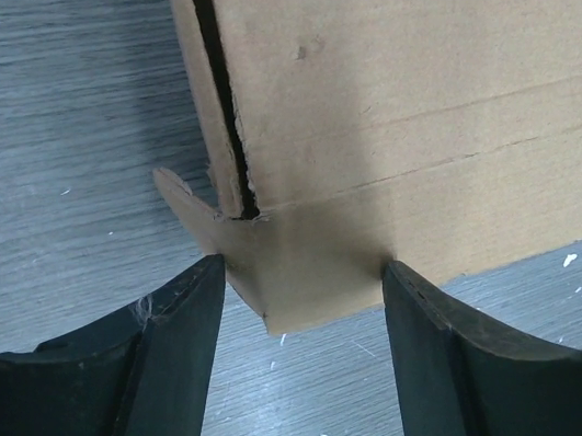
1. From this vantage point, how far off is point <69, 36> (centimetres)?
About 14.2 centimetres from the camera.
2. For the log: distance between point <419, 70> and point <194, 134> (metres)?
Straight line: 0.087 metres.
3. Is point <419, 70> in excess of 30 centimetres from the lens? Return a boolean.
False
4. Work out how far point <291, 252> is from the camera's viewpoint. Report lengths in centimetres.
The camera is 12.8 centimetres from point <291, 252>.
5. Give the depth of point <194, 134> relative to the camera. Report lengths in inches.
It's about 6.5 inches away.
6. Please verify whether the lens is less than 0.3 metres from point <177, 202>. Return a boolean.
True
